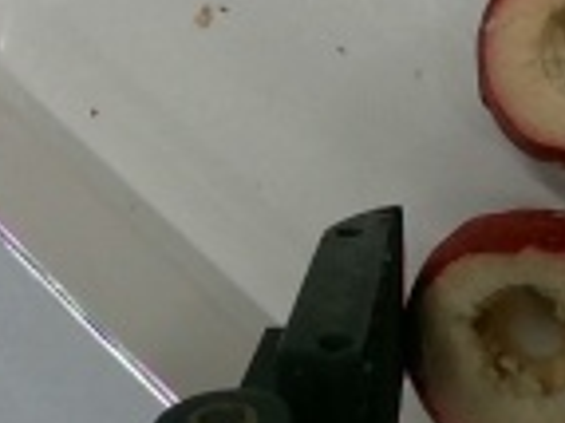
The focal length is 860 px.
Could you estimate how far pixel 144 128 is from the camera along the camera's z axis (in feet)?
0.46

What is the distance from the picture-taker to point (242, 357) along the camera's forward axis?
13.0cm

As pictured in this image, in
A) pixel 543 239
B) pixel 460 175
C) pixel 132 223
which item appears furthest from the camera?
pixel 132 223

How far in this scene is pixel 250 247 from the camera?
132 millimetres

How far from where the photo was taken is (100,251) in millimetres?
137

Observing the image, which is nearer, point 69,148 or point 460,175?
point 460,175

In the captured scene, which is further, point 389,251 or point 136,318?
point 136,318

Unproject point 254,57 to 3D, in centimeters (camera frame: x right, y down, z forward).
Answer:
(-0.4, -2.3, 13.2)

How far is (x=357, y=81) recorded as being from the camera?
0.12 m

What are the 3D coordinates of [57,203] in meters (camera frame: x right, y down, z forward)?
(-0.033, -0.001, 0.141)

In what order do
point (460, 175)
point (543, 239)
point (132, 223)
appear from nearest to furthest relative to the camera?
point (543, 239) → point (460, 175) → point (132, 223)

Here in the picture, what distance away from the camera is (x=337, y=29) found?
0.412 feet

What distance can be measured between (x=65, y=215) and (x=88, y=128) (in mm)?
15

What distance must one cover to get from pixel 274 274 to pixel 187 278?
0.01 m

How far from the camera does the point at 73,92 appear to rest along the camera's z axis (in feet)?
0.48

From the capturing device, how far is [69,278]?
129mm

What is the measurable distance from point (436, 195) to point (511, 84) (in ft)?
0.09

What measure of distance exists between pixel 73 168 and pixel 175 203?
0.75 inches

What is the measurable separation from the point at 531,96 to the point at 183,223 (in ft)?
0.20

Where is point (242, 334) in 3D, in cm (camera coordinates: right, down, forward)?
(-0.5, 1.8, 13.2)

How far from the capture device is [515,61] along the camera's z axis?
95 millimetres

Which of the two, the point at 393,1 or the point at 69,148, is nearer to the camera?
the point at 393,1

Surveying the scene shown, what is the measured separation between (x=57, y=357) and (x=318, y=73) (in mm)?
64
